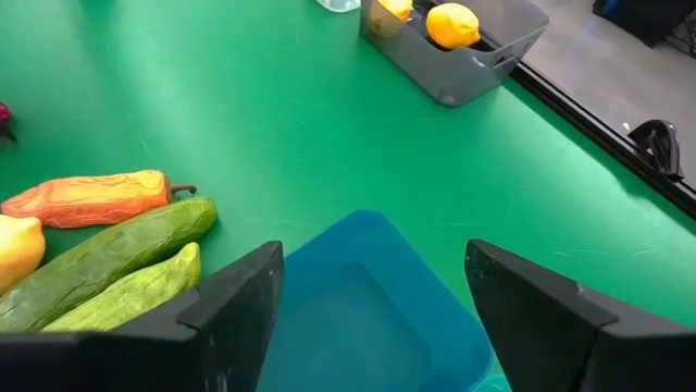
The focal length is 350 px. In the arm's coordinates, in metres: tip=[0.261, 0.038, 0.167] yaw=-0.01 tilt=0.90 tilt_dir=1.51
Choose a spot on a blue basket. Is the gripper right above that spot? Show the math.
Blue basket: pixel (370, 316)
Spot straight below the gripper: (344, 344)
Gap right in the picture ≈ 0.021 m
Gap up in the picture ≈ 0.020 m
Picture right, in the arm's axes = (cos(yaw), sin(yaw)) = (cos(-0.01), sin(-0.01)) = (1.000, -0.010)
Picture up, in the arm's axes = (-sin(yaw), cos(yaw)) = (0.010, 1.000)
Move = gap right × picture right + gap up × picture up = 0.021 × (1.000, -0.010) + 0.020 × (0.010, 1.000) = (0.021, 0.020) m
New position = tip + move = (0.261, 0.038) + (0.021, 0.020) = (0.282, 0.058) m
Distance to move = √(0.021² + 0.020²) = 0.029 m
Lined up (within 0.02 m)? 0.029 ≥ 0.02, so no
